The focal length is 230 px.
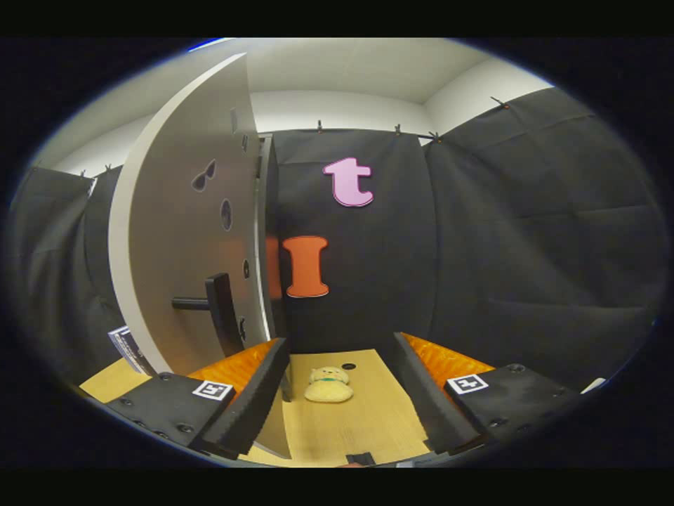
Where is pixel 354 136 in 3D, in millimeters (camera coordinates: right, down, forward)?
(84, -654, 994)

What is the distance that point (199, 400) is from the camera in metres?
0.06

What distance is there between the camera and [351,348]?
100.7 centimetres

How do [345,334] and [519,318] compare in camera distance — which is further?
[345,334]

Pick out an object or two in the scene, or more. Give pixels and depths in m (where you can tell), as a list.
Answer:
- small yellow plush toy (328, 386): 0.621 m
- white cabinet door (184, 232)
- label card (128, 348)
- light wooden table (373, 422): 0.472 m

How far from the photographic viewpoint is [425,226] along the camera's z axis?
103.3 centimetres

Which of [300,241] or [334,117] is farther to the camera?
[334,117]

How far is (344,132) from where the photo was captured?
3.248ft

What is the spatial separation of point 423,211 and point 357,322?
67.1cm

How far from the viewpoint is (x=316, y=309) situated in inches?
38.82

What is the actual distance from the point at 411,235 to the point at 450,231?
19.3cm

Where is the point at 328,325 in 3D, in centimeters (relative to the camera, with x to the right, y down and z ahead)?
(-4.0, 37.3, 99.5)

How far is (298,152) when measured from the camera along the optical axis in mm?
964

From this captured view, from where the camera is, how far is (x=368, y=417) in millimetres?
497

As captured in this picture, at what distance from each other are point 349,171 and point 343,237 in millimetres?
353

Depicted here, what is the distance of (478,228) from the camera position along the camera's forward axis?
0.84 m

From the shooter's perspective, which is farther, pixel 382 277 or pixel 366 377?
pixel 382 277

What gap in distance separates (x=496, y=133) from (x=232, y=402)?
3.764 ft
